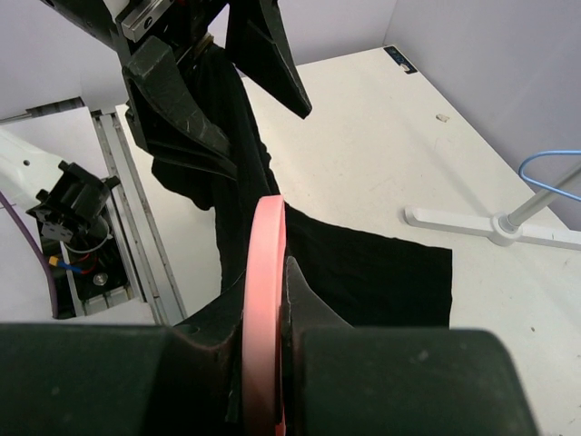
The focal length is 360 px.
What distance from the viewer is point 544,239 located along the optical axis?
635 millimetres

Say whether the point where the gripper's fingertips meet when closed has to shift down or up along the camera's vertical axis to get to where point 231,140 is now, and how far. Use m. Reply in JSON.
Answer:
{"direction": "up", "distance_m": 0.068}

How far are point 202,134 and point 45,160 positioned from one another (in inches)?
12.96

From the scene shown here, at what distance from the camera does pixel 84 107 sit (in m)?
0.693

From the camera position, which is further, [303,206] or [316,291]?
[303,206]

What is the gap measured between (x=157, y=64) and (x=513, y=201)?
73.5 centimetres

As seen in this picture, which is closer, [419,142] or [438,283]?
[438,283]

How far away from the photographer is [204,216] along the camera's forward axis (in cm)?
60.2

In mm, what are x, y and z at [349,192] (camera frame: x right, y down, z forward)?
(108, -58, 662)

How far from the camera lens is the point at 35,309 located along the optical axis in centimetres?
49.6

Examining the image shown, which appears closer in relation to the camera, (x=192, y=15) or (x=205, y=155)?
(x=192, y=15)

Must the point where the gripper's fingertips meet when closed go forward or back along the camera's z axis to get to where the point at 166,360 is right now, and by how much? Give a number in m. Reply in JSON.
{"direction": "back", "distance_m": 0.117}

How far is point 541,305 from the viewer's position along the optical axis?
58.5 cm

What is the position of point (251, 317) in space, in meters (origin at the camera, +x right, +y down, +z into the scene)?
(-0.009, 0.021, 0.079)

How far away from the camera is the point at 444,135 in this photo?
2.525 feet

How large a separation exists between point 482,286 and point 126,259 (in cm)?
57.9

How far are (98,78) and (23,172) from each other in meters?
0.367

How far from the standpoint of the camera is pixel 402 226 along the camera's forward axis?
635mm

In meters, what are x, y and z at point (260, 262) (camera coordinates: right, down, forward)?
(-0.007, 0.009, 0.085)

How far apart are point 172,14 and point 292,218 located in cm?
43.9

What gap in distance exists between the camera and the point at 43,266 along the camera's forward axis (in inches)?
20.18

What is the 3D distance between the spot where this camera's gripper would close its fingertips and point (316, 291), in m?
0.413

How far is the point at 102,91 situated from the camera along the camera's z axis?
0.708 meters

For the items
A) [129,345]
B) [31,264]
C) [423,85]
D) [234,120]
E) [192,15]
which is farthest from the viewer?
[423,85]

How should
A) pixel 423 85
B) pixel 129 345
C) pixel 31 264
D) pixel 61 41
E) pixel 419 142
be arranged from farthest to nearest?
1. pixel 423 85
2. pixel 419 142
3. pixel 61 41
4. pixel 31 264
5. pixel 129 345

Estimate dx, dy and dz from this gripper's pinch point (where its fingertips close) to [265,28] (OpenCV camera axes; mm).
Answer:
(-9, -138, 70)

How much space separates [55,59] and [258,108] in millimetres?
372
